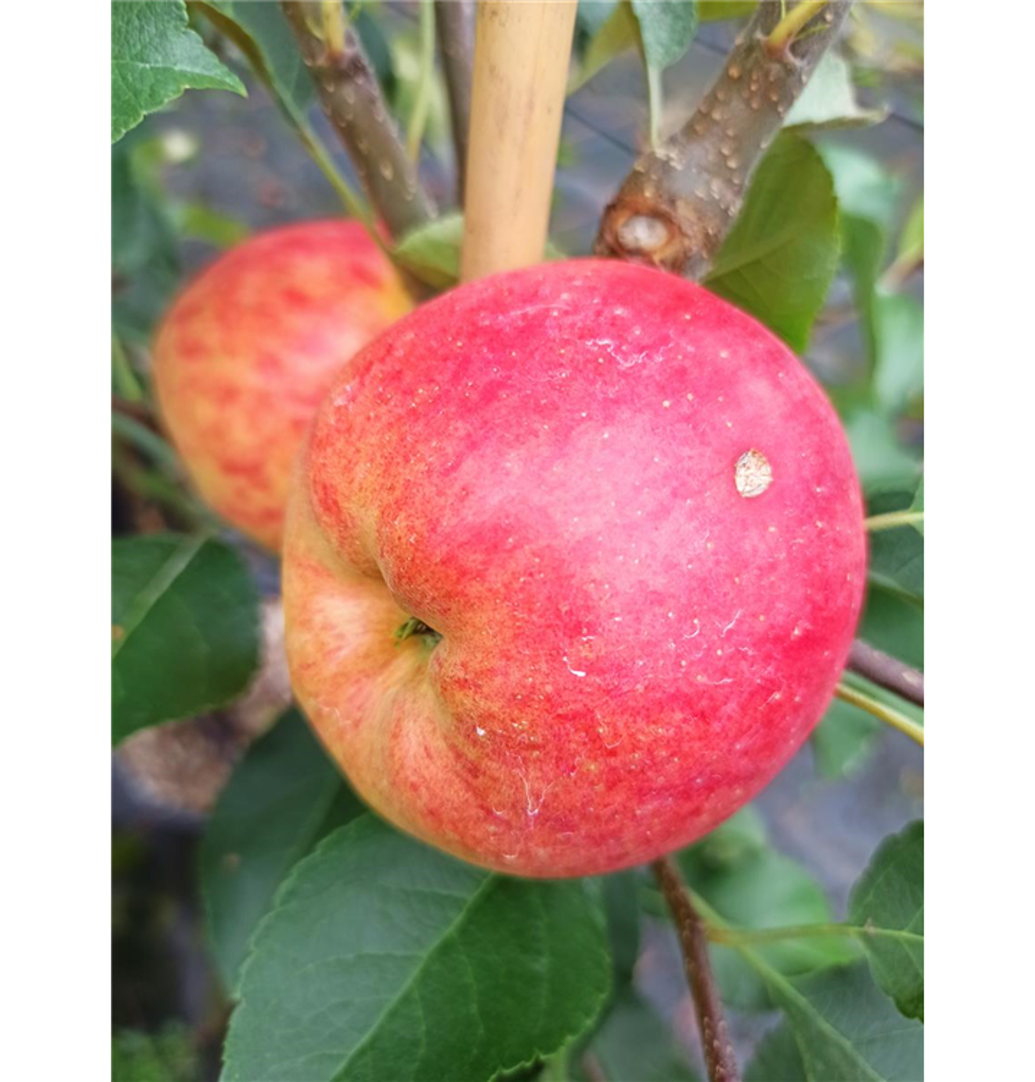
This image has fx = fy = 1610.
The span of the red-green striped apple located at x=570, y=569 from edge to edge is 2.8 inches.
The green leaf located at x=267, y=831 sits 11.1 inches from the camera.
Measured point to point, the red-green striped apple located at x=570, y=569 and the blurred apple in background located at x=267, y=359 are 4.3 inches apart.
